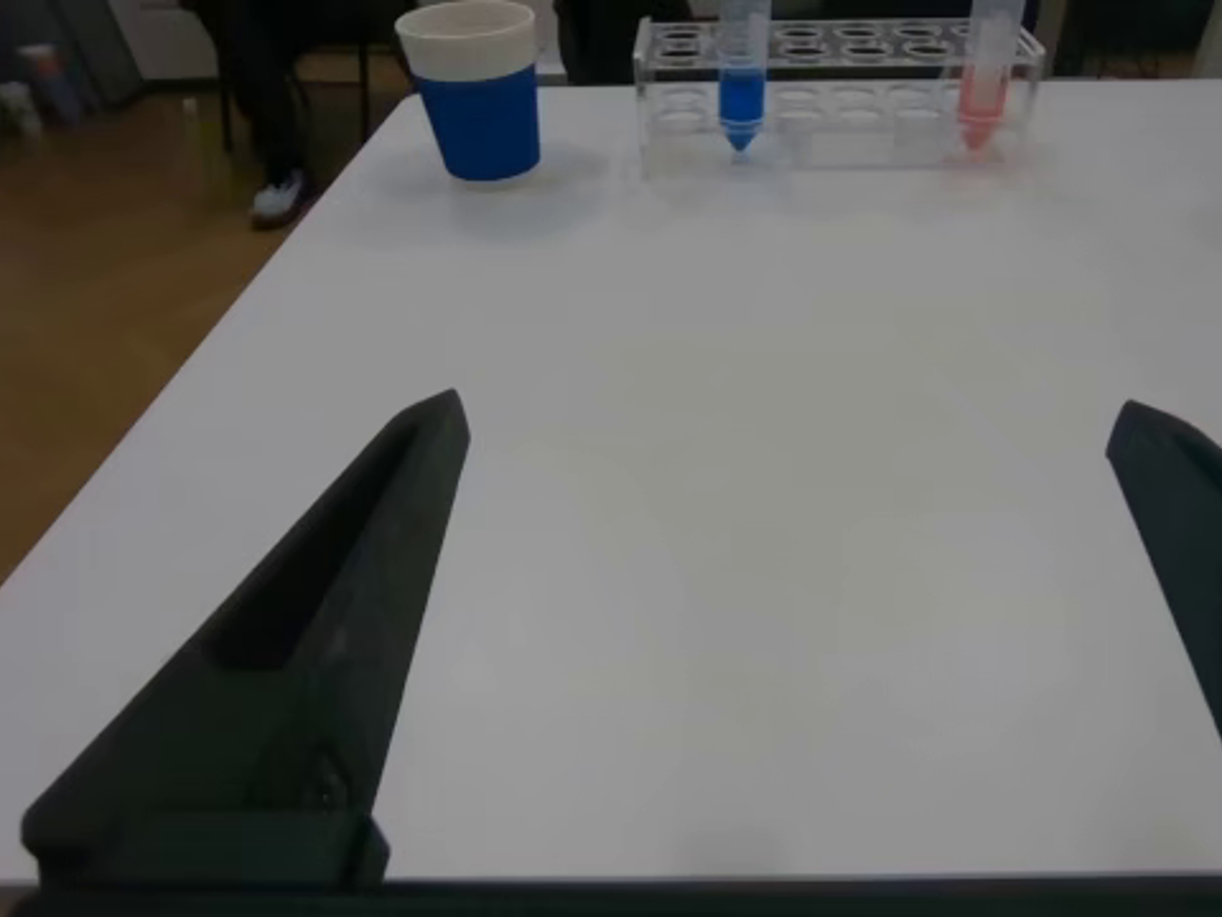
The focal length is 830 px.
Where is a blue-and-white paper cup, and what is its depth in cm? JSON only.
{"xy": [467, 39], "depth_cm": 43.3}
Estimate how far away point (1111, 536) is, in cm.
29.2
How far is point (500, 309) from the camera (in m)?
0.404
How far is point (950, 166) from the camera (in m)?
0.516
